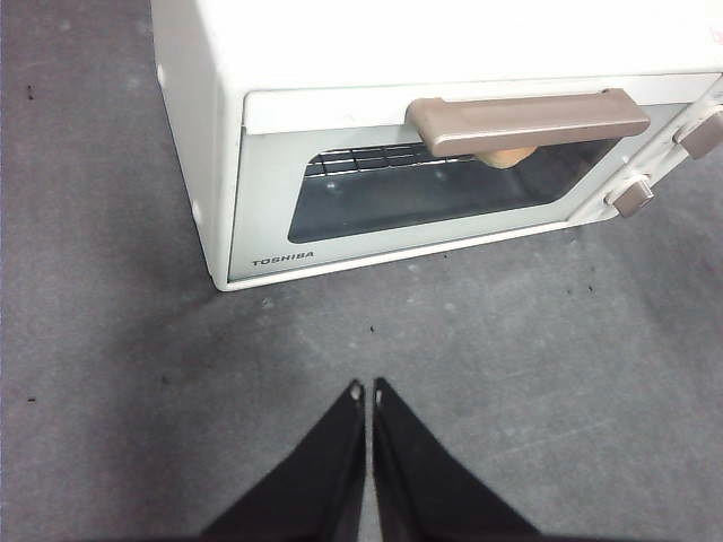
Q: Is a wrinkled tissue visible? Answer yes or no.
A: No.
Q: Find an oven and give the pixel. If it isn't there, say "absent".
A: (452,136)
